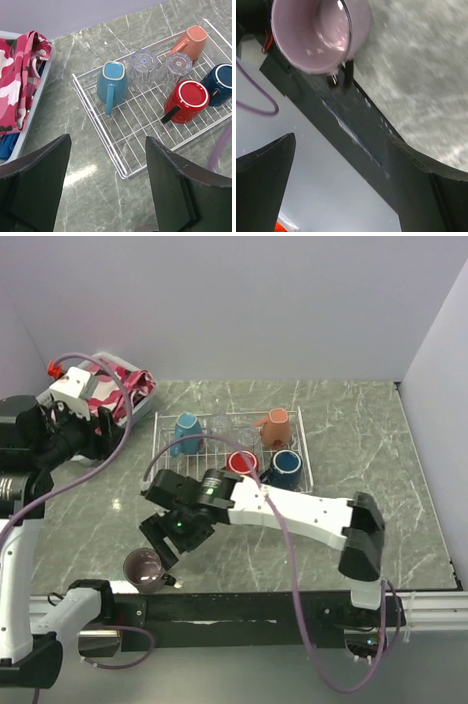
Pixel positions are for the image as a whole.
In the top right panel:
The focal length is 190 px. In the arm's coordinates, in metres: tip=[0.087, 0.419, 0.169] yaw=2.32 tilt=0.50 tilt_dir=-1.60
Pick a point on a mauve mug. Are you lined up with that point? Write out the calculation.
Mauve mug: pixel (313, 36)
Spot straight below the gripper: (382, 77)
Error right in the picture ≈ -0.090 m
Error up in the picture ≈ 0.055 m
Picture right, in the arm's axes = (cos(yaw), sin(yaw)) = (cos(2.32), sin(2.32)) = (-0.681, 0.732)
Picture up, in the arm's axes = (-sin(yaw), cos(yaw)) = (-0.732, -0.681)
Move = error right × picture right + error up × picture up = -0.090 × (-0.681, 0.732) + 0.055 × (-0.732, -0.681) = (0.021, -0.103) m
Target = tip + move = (0.087, 0.419) + (0.021, -0.103) = (0.108, 0.316) m
Distance to move = √(0.021² + (-0.103)²) = 0.105 m
Lined up (within 0.02 m)? 0.105 ≥ 0.02, so no
